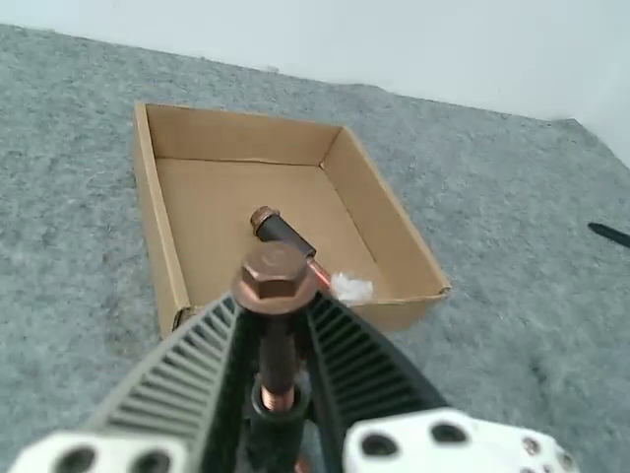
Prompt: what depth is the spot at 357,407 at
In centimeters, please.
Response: 8.4 cm.

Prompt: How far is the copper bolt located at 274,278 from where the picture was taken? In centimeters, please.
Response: 11.1 cm.

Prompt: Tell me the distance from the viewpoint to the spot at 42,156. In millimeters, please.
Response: 320 mm.

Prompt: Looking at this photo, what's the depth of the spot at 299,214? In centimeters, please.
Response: 38.5 cm.

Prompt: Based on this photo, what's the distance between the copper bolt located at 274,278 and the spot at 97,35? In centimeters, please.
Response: 46.4 cm.

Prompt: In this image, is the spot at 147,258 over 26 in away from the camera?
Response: No.

